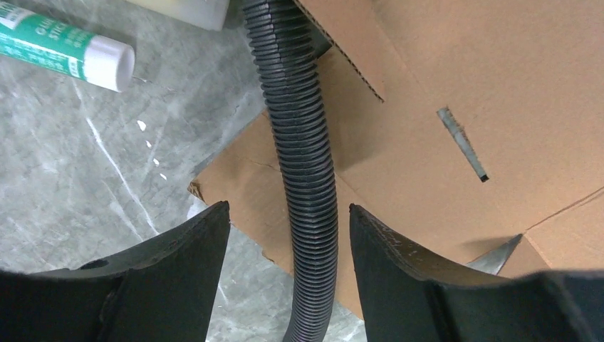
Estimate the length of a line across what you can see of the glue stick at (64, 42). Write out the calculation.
Real size: about 1.8 cm
Endpoints: (55, 70), (70, 26)
Size in the image = sqrt((70 - 55)^2 + (70 - 26)^2) = 46 px
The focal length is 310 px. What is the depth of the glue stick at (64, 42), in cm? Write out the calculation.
Depth = focal length * real size / size in the image = 310 * 1.8 / 46 = 12.1 cm
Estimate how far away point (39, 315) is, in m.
0.044
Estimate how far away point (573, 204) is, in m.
0.197
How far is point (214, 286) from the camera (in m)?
0.121
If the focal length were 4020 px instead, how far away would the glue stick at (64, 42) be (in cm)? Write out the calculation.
Depth = focal length * real size / size in the image = 4020 * 1.8 / 46 = 157.3 cm
